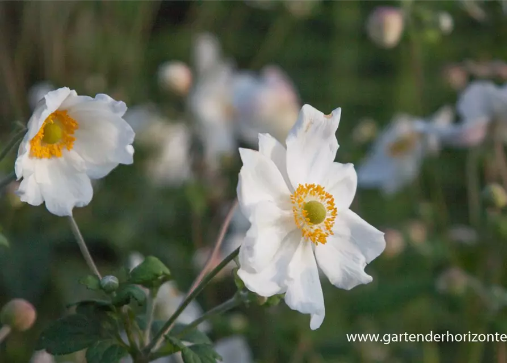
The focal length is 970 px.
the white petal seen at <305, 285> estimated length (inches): 1
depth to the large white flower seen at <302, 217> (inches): 13
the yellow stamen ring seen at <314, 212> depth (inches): 13
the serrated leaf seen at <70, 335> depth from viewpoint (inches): 12
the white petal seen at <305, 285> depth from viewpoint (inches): 13
